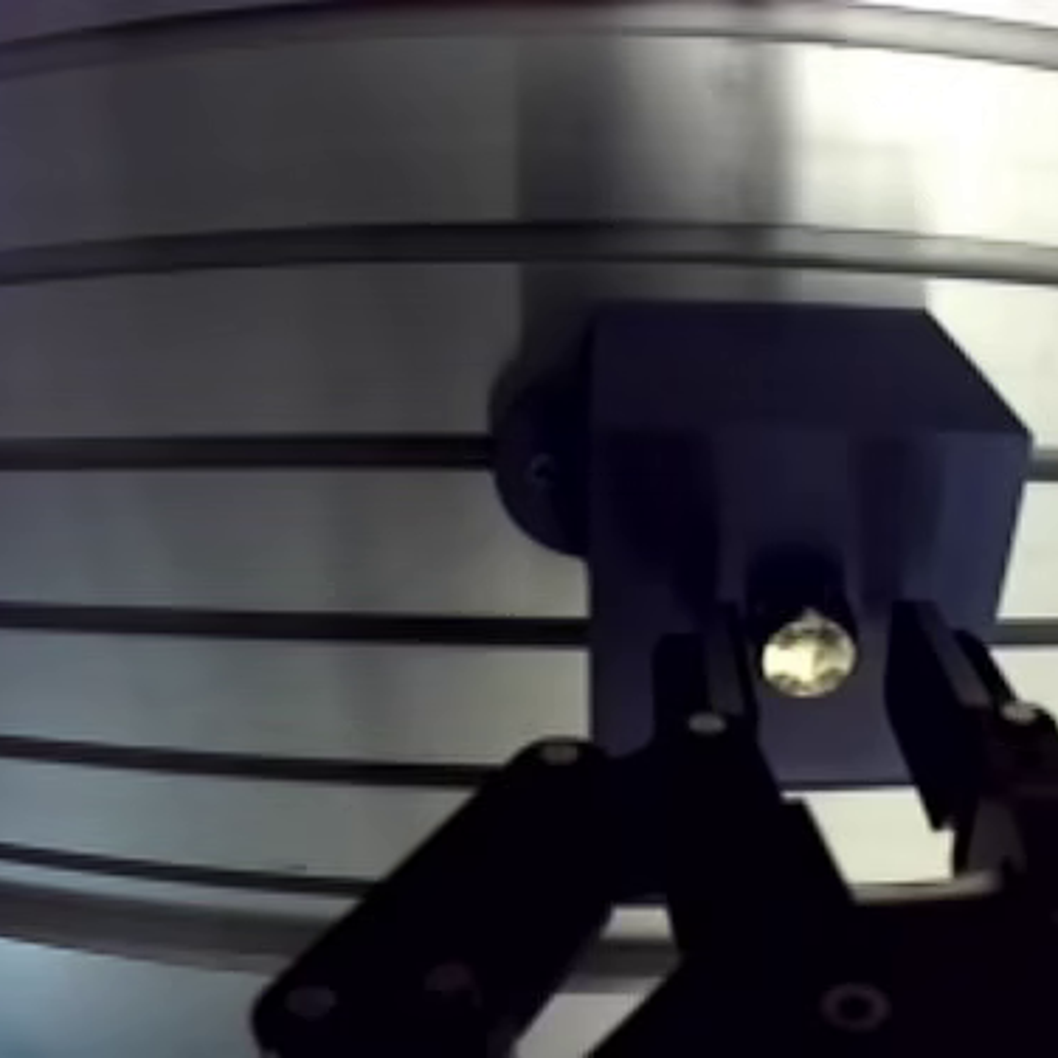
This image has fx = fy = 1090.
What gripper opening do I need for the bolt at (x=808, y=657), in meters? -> 0.016 meters
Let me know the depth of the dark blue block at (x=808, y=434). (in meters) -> 0.171 meters
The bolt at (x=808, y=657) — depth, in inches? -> 7.1 inches
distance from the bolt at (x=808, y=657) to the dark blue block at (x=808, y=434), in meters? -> 0.037 meters
